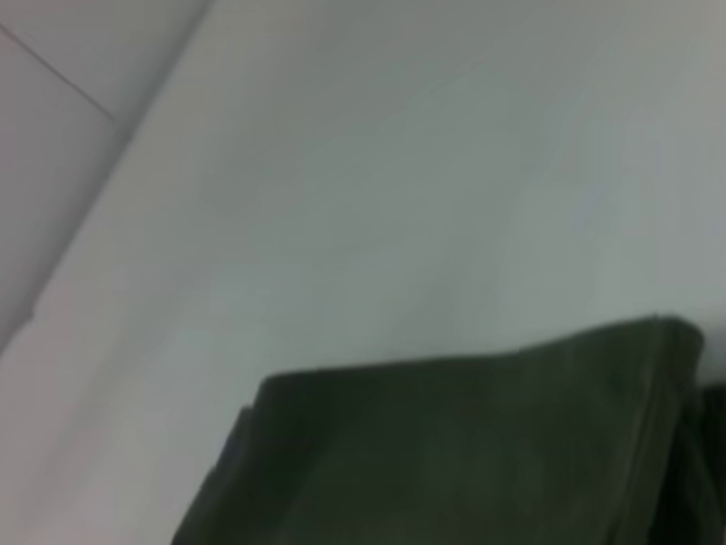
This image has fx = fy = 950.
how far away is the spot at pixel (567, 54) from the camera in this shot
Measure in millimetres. approximately 497 mm
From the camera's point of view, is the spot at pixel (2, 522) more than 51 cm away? yep
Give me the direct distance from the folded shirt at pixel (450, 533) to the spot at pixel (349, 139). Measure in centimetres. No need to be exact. approximately 36 cm
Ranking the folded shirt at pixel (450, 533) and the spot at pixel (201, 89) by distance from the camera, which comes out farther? the spot at pixel (201, 89)
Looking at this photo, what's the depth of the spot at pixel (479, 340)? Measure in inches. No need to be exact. approximately 16 in
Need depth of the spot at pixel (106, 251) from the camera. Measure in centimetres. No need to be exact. approximately 82 cm
